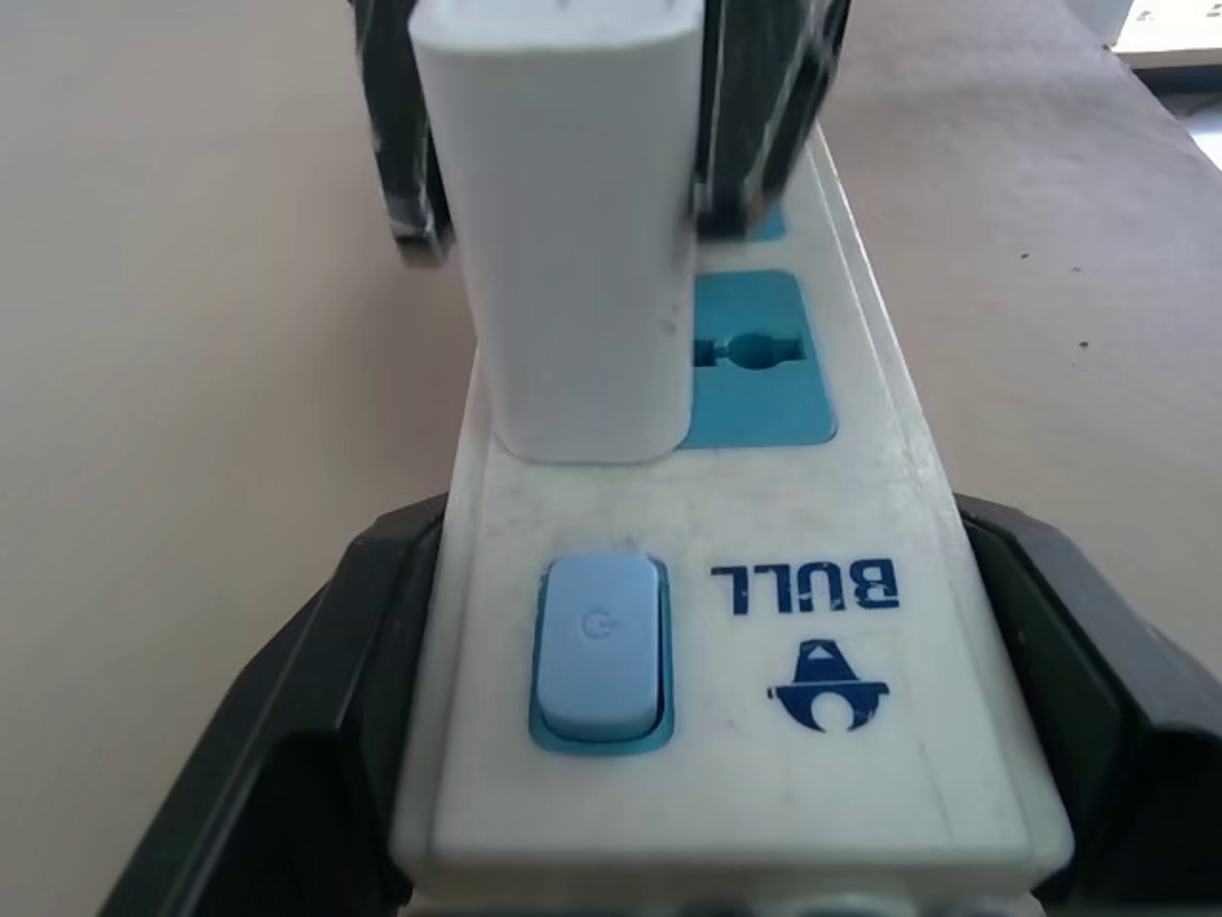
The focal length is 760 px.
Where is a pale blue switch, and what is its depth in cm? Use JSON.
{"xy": [600, 631], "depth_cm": 7.2}
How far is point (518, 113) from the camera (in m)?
0.057
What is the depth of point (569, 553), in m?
0.082
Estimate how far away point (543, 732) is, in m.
0.069
